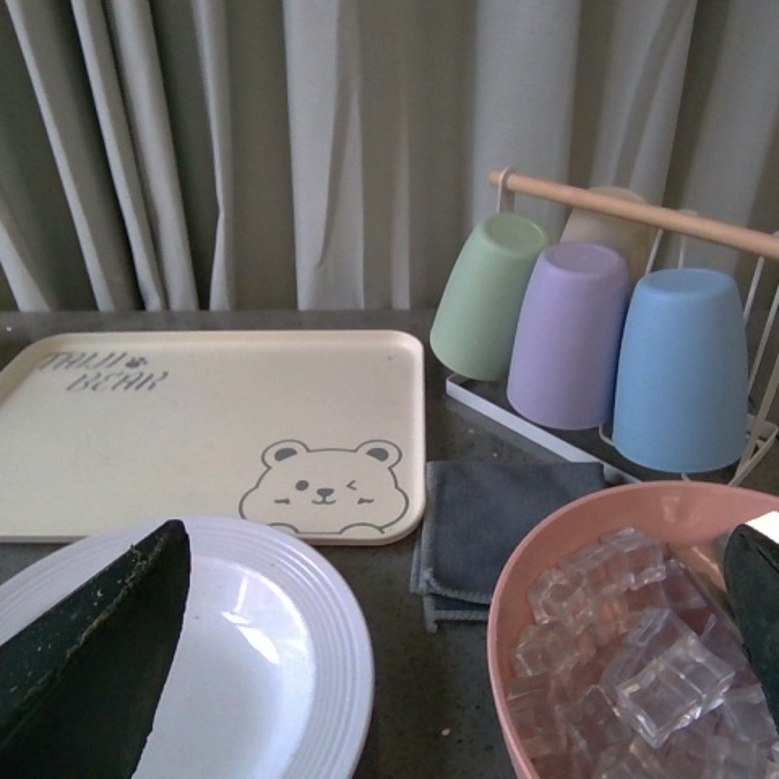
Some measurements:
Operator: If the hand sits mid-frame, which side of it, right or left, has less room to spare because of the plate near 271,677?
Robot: Left
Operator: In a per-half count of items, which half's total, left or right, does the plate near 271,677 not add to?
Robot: Right
